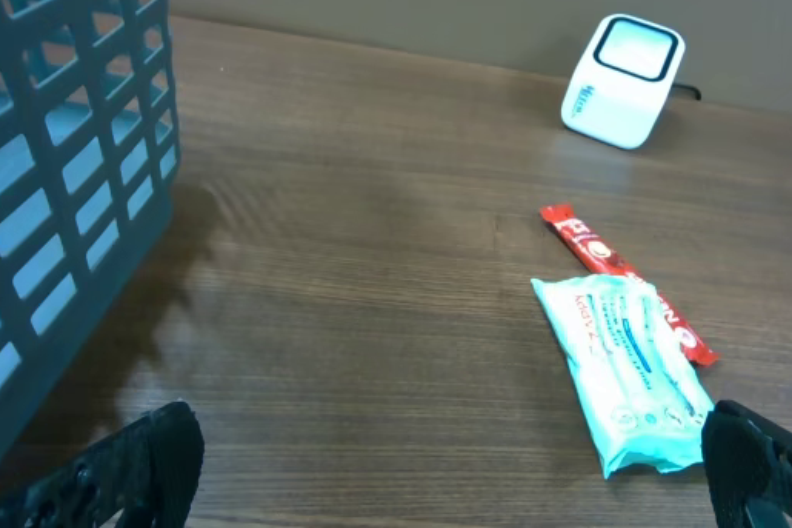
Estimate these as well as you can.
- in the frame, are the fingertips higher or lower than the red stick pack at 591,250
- Lower
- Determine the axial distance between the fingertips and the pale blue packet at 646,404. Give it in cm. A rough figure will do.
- About 12 cm
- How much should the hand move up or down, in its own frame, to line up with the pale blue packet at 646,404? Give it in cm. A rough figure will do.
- 11 cm down
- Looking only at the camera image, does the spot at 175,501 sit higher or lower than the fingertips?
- Lower
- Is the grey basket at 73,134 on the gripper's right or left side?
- Left
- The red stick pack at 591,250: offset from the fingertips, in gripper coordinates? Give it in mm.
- 94 mm right, 83 mm down and 250 mm forward
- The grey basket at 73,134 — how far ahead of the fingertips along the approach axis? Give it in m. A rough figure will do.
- About 0.12 m
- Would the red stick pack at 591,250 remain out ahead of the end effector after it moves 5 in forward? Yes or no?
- Yes
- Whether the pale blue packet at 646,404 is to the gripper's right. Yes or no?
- Yes
